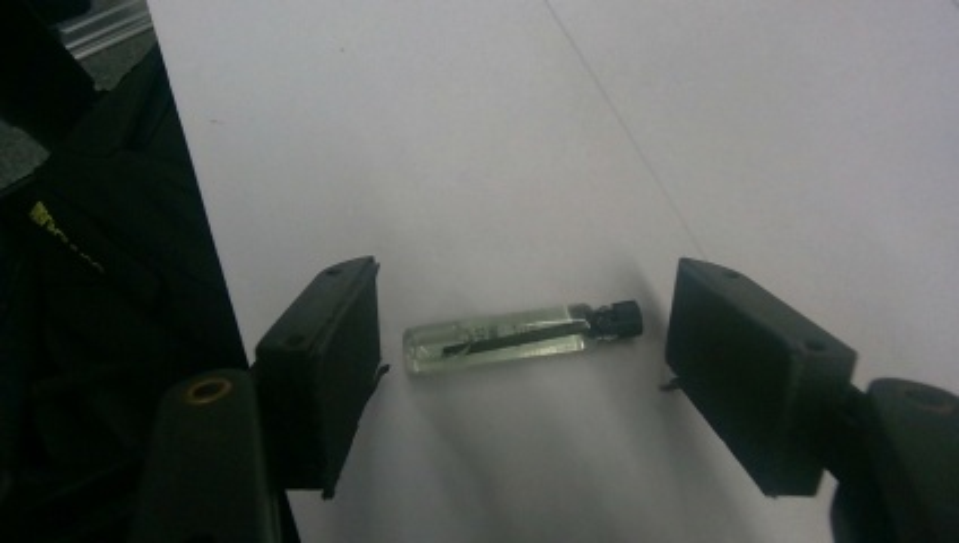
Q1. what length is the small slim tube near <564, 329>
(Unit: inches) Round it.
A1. Maybe 2 in.

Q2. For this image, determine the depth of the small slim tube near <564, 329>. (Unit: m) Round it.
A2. It's roughly 0.11 m from the lens.

